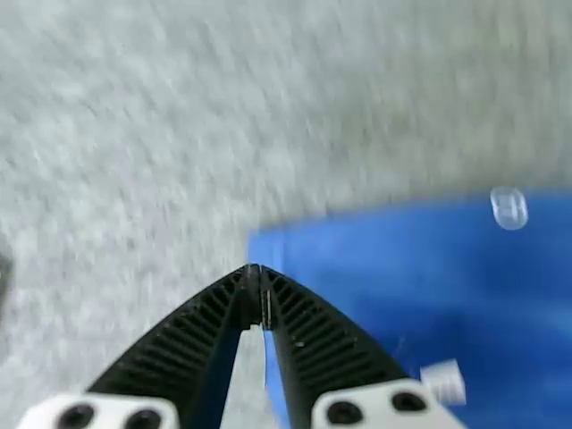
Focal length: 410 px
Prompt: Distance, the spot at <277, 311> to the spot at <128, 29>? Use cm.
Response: 11.9

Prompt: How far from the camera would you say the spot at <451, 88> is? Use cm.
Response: 15.9

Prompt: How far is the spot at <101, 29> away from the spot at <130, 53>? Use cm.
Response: 1.3

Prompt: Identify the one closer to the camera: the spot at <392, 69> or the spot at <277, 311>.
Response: spot at <277, 311>

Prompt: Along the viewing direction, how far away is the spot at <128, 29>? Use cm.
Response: 15.4

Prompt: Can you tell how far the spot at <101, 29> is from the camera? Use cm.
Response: 15.4

